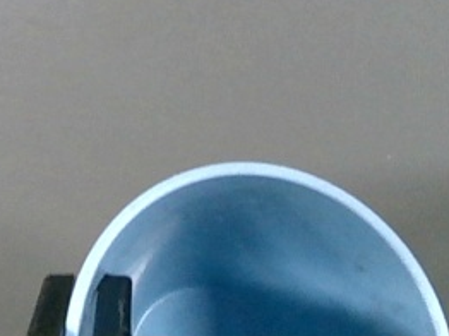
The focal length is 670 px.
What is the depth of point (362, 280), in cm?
16.1
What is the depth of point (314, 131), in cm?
38.7
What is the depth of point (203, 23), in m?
0.388
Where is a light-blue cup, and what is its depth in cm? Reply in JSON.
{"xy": [252, 261], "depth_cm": 18.8}
